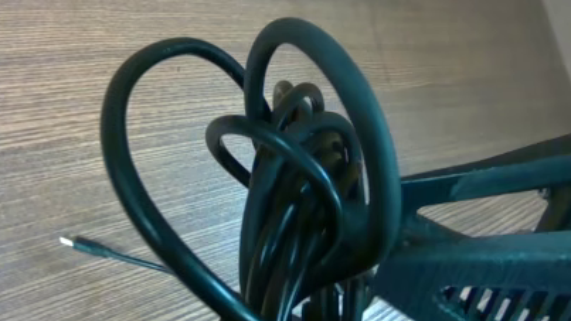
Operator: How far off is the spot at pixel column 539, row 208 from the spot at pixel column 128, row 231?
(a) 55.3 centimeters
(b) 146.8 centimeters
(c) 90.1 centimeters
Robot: (a) 55.3 centimeters
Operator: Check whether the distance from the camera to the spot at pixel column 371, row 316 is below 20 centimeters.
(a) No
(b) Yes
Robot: (a) No
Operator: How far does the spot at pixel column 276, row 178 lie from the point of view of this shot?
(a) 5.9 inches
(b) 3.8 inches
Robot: (b) 3.8 inches
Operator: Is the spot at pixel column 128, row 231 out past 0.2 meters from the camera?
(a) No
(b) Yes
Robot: (b) Yes
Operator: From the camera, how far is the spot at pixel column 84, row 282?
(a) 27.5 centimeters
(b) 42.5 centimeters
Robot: (a) 27.5 centimeters
